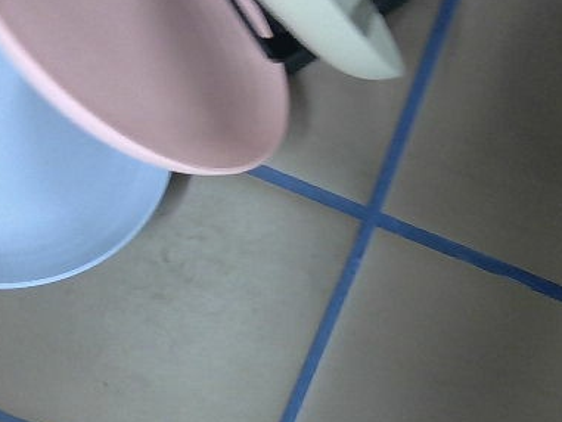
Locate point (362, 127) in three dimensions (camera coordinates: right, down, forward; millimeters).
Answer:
(52, -54, 441)

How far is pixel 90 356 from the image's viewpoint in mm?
479

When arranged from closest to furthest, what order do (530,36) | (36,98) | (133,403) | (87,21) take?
(87,21) < (530,36) < (36,98) < (133,403)

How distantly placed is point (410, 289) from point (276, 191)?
11.2 centimetres

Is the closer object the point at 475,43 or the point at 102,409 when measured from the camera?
the point at 475,43

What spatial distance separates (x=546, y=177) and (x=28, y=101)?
13.27 inches

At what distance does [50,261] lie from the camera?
44.3 centimetres

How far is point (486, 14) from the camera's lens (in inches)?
16.67

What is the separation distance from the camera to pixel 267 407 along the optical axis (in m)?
0.475

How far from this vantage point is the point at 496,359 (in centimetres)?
45.6

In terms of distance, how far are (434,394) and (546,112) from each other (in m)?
0.203

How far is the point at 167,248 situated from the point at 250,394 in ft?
0.382

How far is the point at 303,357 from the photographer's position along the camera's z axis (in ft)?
1.533

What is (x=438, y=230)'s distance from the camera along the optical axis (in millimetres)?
447

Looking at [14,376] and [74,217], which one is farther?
[14,376]

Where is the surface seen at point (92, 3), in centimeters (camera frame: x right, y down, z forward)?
(-10.0, -11.0, 37.3)

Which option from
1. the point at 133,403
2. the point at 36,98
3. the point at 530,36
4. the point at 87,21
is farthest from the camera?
the point at 133,403

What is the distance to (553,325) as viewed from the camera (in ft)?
1.475

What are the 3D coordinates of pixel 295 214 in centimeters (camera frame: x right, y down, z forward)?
(1.0, 0.3, 45.3)

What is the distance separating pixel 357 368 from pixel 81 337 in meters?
0.191

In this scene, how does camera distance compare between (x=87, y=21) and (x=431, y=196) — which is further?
(x=431, y=196)

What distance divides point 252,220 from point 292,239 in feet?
0.096

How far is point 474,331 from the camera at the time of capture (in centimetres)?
45.5
